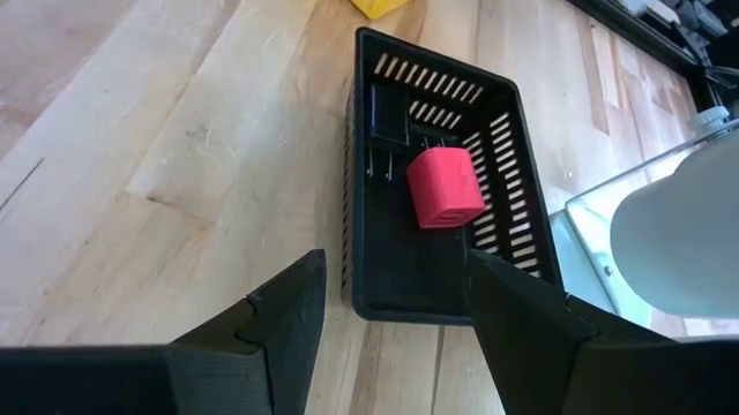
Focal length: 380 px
The small red cube — how wide is it in reality? Use m. Just the number.
=> 0.039
Which one is farther, camera-wise: the small red cube or the black bin?
=> black bin
